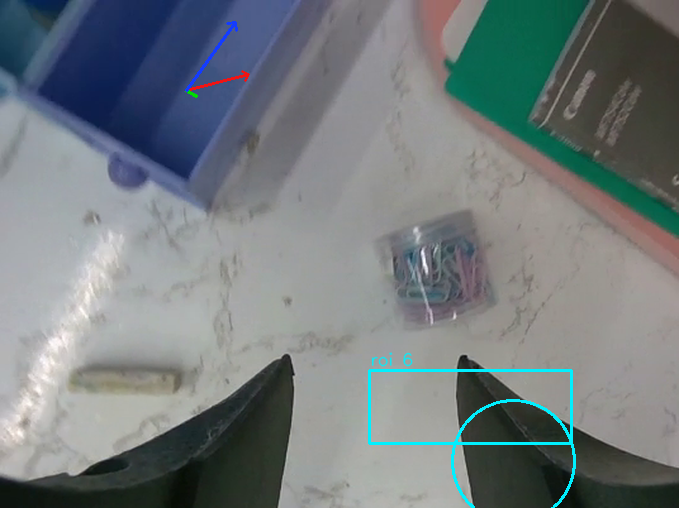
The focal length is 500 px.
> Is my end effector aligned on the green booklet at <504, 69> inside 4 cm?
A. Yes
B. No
B
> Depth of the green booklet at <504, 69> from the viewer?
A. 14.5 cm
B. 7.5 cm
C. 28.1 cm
C
